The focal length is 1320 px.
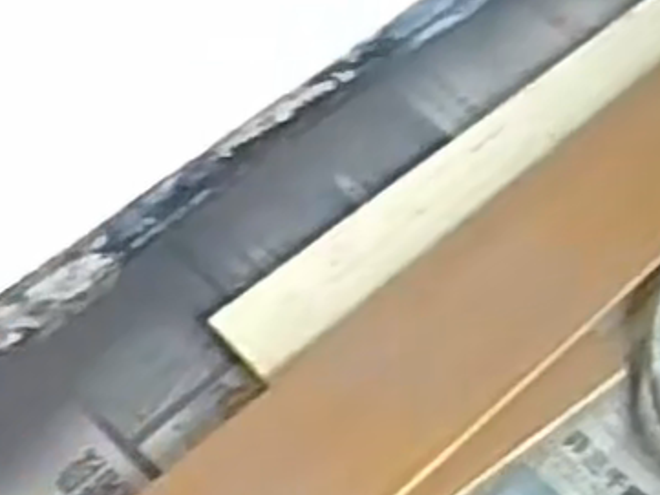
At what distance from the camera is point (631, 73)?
722 mm

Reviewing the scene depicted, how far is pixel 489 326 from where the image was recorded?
0.642 m

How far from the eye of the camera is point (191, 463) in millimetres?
617

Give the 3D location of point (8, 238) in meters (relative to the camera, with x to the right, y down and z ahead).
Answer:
(-0.165, -0.005, 0.701)

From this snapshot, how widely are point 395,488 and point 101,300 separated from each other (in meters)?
0.177

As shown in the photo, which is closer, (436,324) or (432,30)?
(436,324)

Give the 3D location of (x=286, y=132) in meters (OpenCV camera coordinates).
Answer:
(-0.024, -0.063, 0.725)

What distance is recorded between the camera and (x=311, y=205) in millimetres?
693

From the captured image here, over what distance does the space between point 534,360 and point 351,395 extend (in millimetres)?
89

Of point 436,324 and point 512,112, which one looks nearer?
point 436,324

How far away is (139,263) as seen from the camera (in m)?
0.677

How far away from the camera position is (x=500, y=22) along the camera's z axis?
758mm

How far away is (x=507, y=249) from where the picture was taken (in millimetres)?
662

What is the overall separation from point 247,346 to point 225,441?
0.160ft

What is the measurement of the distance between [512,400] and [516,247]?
84 mm

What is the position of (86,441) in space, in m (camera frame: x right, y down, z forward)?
(-0.111, 0.089, 0.628)

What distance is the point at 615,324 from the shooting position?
645 millimetres

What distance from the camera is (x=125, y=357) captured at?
651mm

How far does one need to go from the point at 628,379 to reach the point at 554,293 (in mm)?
56

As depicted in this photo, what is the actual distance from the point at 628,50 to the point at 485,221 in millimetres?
146

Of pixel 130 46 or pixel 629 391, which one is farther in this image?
pixel 130 46
